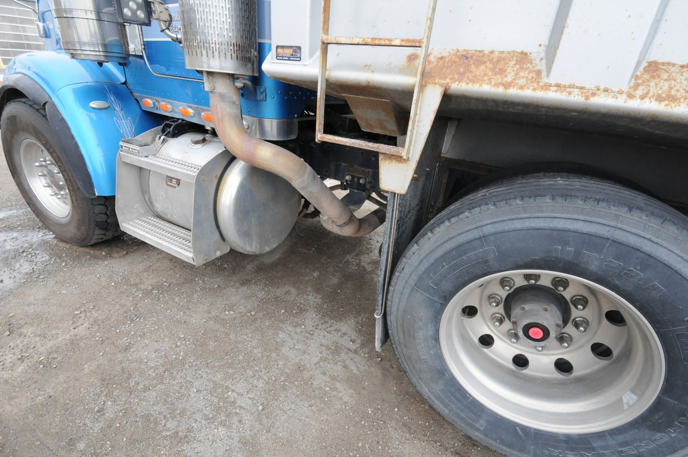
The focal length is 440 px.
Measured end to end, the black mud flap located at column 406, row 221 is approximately 2.7 ft.
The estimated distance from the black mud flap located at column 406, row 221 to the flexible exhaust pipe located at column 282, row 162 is 1.6 ft.
